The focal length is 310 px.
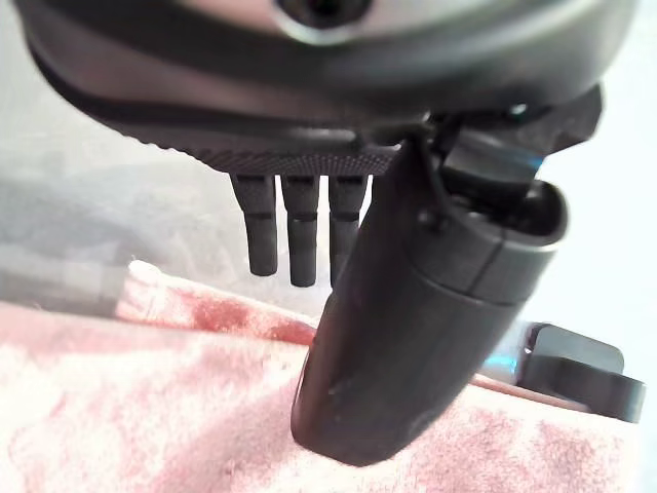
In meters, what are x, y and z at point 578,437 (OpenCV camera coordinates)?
(0.117, 0.084, 0.143)

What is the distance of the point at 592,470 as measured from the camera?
5.34 inches

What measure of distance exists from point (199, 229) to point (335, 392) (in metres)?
0.191

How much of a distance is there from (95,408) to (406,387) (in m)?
0.166

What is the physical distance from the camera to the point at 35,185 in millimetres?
243

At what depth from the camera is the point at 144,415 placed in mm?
150

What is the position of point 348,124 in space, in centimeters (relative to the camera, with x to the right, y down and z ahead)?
(0.3, -2.3, 5.2)

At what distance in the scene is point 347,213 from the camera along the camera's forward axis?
5.46 inches

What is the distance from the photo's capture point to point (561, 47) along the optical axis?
4.0 cm

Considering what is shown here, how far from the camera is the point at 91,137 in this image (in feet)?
0.801

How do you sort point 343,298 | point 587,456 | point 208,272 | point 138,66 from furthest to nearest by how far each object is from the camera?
point 208,272 > point 587,456 > point 343,298 > point 138,66

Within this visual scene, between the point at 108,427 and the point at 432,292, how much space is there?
175 mm

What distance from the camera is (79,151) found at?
9.59 inches

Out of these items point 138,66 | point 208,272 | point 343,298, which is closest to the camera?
point 138,66

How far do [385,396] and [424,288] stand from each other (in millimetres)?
28

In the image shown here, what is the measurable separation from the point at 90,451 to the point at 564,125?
8.30 inches

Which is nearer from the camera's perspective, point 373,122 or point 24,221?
point 373,122

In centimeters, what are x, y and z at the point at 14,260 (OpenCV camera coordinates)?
(-24.2, 0.1, 23.4)

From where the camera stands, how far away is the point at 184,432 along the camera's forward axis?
0.148m

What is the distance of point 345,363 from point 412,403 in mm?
15

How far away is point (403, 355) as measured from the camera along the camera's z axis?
5.7 cm

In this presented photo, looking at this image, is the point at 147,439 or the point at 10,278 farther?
the point at 10,278

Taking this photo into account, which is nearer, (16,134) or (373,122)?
(373,122)
